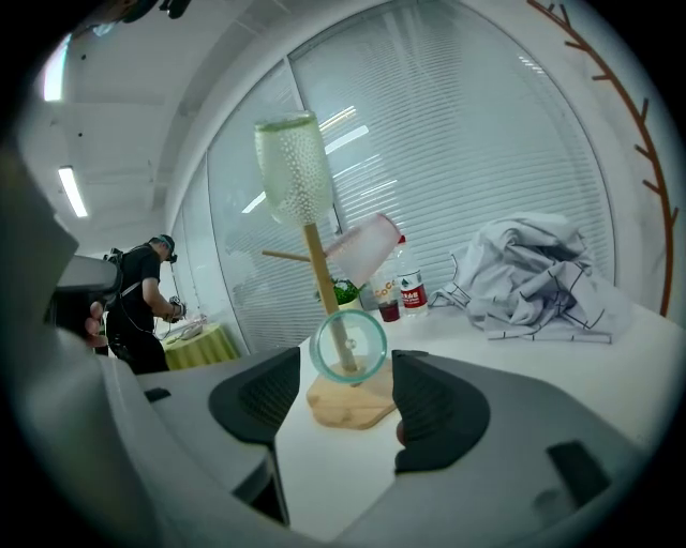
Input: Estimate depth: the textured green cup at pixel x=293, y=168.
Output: 12.0 centimeters.
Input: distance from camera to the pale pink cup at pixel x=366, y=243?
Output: 21.4 centimeters.
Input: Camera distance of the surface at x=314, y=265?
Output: 21.8 centimeters.
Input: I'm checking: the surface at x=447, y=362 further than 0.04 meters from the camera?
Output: Yes.
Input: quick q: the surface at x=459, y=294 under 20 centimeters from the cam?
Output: No.
